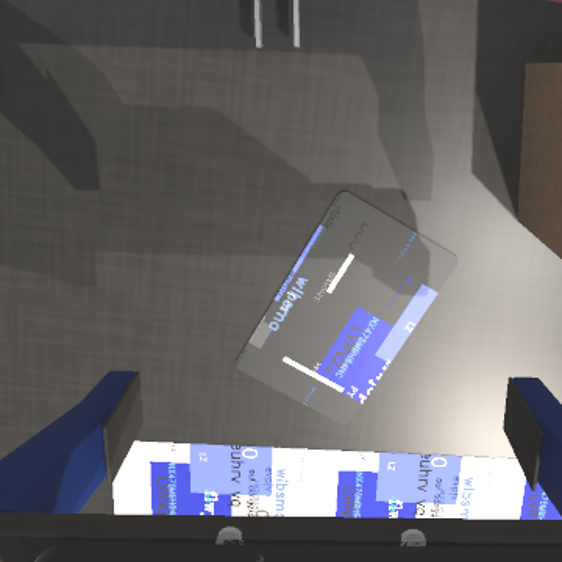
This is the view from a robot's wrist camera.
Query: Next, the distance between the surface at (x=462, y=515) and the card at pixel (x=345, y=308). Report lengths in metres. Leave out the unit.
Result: 0.111
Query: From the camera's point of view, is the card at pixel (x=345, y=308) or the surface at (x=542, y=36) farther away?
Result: card at pixel (x=345, y=308)
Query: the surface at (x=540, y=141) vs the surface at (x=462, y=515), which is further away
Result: surface at (x=462, y=515)
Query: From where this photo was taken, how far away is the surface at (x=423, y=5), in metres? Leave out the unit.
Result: 0.205
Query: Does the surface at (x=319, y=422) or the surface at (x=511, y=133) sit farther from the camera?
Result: surface at (x=319, y=422)
